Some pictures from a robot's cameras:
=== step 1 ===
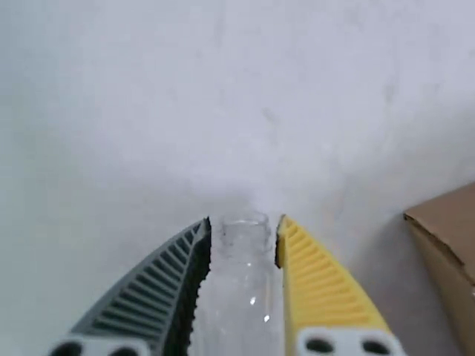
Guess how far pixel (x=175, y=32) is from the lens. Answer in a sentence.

Its depth is about 5.2 inches.

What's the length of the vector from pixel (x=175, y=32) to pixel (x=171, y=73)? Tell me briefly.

Roughly 0.6 inches in a straight line.

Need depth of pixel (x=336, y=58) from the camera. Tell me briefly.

5.0 inches from the camera.

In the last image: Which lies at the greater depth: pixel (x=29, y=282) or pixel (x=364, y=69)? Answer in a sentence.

That's pixel (x=29, y=282).

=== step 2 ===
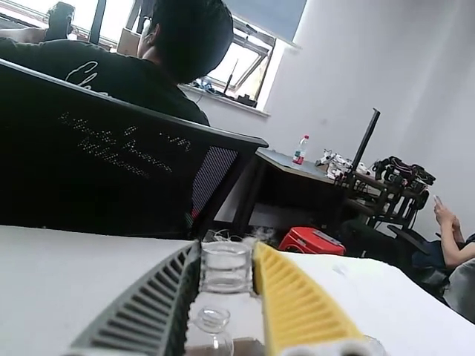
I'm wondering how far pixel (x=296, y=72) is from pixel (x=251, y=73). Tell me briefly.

Roughly 12.4 inches.

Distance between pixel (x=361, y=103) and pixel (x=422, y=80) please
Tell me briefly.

About 22.7 inches, straight-line.

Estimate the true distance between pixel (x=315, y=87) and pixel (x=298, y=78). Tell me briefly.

Just about 6.0 inches.

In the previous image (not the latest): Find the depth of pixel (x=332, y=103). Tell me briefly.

Roughly 5.2 inches.

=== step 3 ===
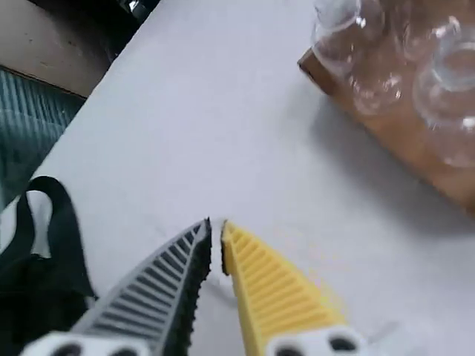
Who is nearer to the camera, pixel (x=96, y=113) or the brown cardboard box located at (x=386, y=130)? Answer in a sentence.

The brown cardboard box located at (x=386, y=130) is closer.

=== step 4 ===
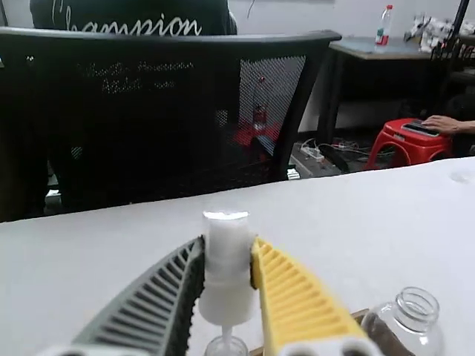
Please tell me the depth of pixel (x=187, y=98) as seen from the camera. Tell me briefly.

Close to 19.1 inches.

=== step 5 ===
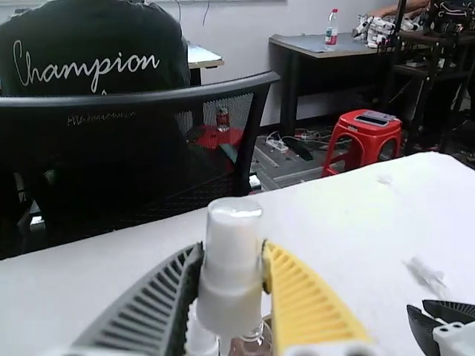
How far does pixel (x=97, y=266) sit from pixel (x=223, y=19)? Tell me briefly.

Around 67.7 inches, point to point.

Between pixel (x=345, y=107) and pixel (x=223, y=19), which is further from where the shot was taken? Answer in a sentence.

It would be pixel (x=345, y=107).

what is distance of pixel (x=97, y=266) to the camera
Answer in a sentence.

I'd estimate 17.8 inches.

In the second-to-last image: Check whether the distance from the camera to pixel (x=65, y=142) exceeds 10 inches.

Yep.

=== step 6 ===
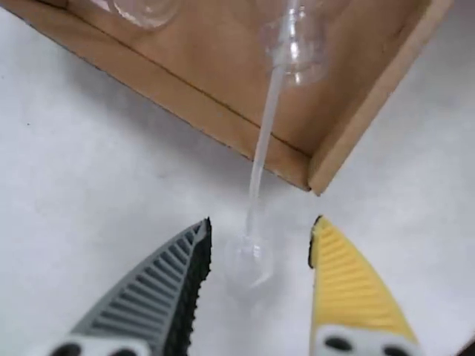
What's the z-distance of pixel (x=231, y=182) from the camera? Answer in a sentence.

The camera is 6.9 inches from pixel (x=231, y=182).

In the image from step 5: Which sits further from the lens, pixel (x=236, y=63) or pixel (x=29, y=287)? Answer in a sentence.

I'd go with pixel (x=236, y=63).

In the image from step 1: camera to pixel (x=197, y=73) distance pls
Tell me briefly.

Depth: 5.3 inches.

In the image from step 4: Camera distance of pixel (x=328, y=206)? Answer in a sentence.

That's 17.2 inches.

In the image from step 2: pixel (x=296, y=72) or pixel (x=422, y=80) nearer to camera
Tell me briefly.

Pixel (x=296, y=72).

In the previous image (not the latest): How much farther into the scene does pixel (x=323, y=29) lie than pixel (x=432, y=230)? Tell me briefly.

Around 63.7 inches deeper.

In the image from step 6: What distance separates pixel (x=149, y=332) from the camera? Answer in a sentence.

The camera is 3.2 inches from pixel (x=149, y=332).

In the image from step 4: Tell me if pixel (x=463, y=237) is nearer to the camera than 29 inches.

Yep.

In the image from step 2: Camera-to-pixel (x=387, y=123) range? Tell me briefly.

Around 105.5 inches.

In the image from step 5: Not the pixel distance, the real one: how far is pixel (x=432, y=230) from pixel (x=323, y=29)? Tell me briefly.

Just about 75.8 inches.

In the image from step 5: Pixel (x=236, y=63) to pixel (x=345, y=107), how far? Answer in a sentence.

The distance is about 35.7 inches.

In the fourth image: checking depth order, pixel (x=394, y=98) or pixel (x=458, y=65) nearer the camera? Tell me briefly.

Pixel (x=458, y=65), it seems.

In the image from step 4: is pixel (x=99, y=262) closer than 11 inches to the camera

Nope.

